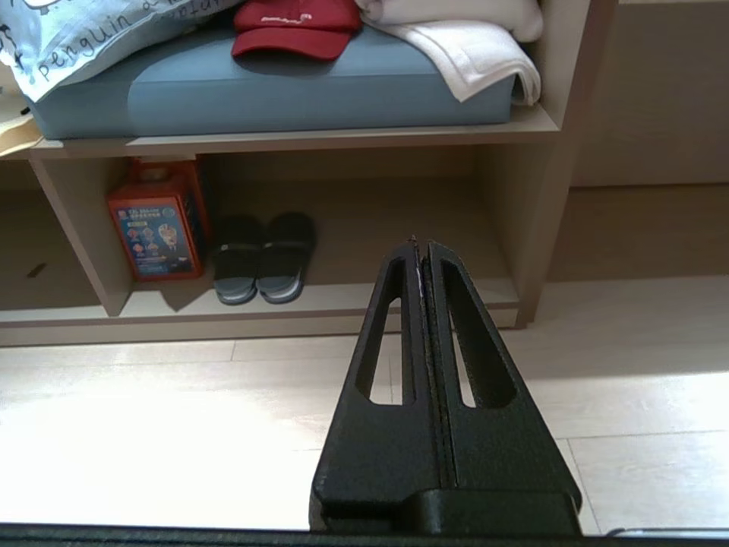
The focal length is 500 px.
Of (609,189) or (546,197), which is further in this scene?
(609,189)

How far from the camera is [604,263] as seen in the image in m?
1.14

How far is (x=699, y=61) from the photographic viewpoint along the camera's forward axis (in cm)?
117.2

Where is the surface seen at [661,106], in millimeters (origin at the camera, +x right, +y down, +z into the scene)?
(761, -427, 1242)

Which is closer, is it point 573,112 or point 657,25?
point 573,112

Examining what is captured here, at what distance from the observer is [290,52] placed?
2.372 ft

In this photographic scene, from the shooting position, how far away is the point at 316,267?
1056 millimetres

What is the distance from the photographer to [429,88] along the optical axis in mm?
715

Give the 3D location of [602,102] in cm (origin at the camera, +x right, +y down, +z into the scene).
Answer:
(59.9, -42.9, 122.7)

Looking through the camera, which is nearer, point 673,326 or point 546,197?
point 546,197

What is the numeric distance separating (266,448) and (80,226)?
1.611 feet

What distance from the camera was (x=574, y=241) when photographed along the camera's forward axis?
1.21 meters

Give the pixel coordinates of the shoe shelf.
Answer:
(360, 298)

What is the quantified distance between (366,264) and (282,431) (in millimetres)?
388

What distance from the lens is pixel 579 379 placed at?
35.54 inches

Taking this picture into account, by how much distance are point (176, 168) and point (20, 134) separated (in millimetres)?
297

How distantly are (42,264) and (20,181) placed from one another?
37.3cm

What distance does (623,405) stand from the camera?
2.812 ft
